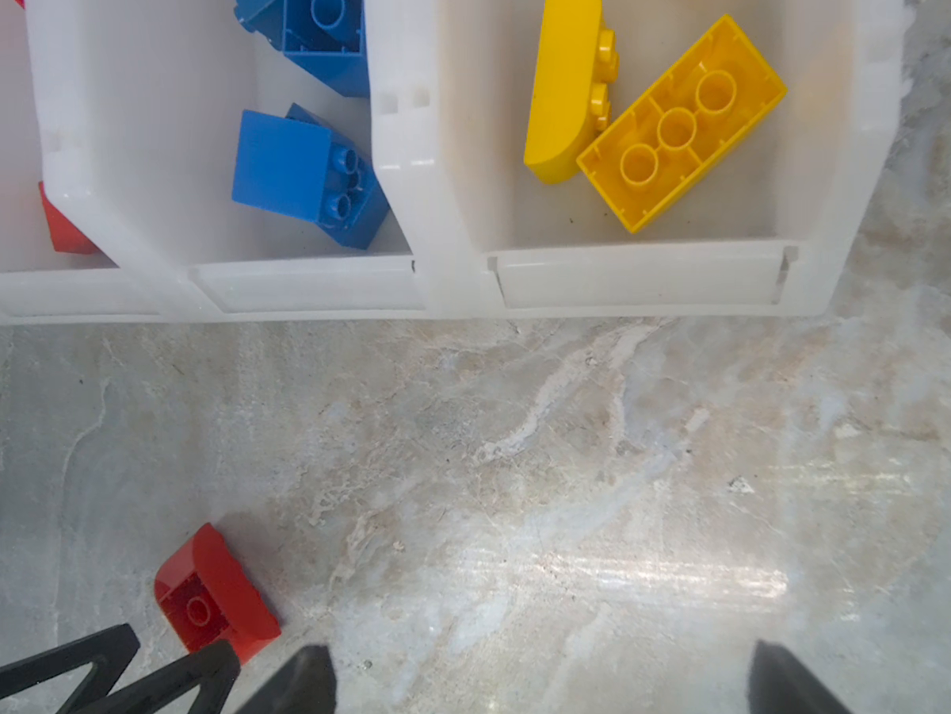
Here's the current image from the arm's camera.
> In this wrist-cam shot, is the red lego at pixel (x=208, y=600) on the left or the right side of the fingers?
Confirmed: left.
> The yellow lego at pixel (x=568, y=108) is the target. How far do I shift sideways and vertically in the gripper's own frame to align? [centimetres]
The gripper should go 0.3 centimetres to the right and 8.2 centimetres up.
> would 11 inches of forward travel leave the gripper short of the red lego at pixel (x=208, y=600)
No.
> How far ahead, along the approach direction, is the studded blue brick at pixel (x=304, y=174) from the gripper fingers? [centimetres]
Around 14.4 centimetres to go.
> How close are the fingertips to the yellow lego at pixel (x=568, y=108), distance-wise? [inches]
6.2 inches from the fingertips.
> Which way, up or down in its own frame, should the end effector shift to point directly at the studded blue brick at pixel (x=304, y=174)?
It's up in the gripper's frame.
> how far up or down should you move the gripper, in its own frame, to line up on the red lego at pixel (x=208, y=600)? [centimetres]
The up/down move of the end effector in its own frame that lines it up with the red lego at pixel (x=208, y=600) is 11.6 centimetres down.
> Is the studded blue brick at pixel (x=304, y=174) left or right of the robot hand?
Left, judging by the image.
